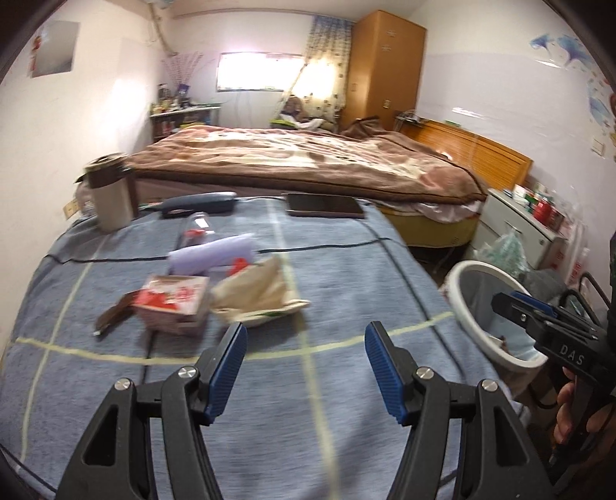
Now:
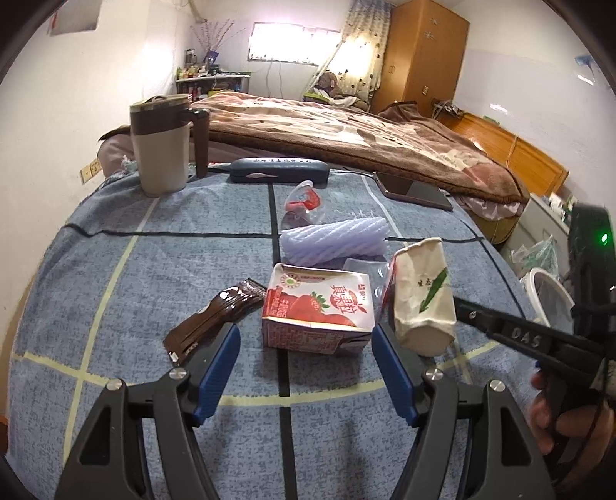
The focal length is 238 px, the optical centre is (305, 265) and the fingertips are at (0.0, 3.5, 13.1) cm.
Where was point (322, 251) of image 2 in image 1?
[195, 264]
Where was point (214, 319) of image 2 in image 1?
[120, 310]
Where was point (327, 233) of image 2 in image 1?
[197, 251]
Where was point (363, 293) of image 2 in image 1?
[196, 290]
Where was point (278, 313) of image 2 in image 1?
[141, 302]
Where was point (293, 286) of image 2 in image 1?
[157, 287]
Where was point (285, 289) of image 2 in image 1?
[151, 289]
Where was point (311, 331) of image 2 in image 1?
[155, 313]
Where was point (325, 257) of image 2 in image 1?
[199, 268]
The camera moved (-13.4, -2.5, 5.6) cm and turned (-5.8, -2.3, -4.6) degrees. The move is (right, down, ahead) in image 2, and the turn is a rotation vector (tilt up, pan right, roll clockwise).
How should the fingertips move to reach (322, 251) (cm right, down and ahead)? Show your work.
In image 1: (195, 264)
Lens distortion: too large to triangulate
Estimated depth: about 20.8 cm
Right of the camera = (x - centre x) * depth / focal length = (322 - 305) * 20.8 / 238 = 1.5 cm
Down from the camera = (y - centre y) * depth / focal length = (251 - 265) * 20.8 / 238 = -1.2 cm
Offset = (right, down, depth) - fingertips = (1.5, -1.2, 20.8) - (0.0, 3.5, 13.1) = (1.5, -4.7, 7.7) cm
Between the fingers? no
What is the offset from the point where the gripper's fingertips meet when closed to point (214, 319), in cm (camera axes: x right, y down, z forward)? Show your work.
In image 1: (120, 310)
Lens distortion: too large to triangulate
Estimated depth: about 15.2 cm
Right of the camera: about -6.2 cm
Down from the camera: about 3.8 cm
Offset = (right, down, depth) - fingertips = (-6.2, 3.8, 15.2) - (0.0, 3.5, 13.1) = (-6.2, 0.3, 2.1) cm
Between the fingers? no
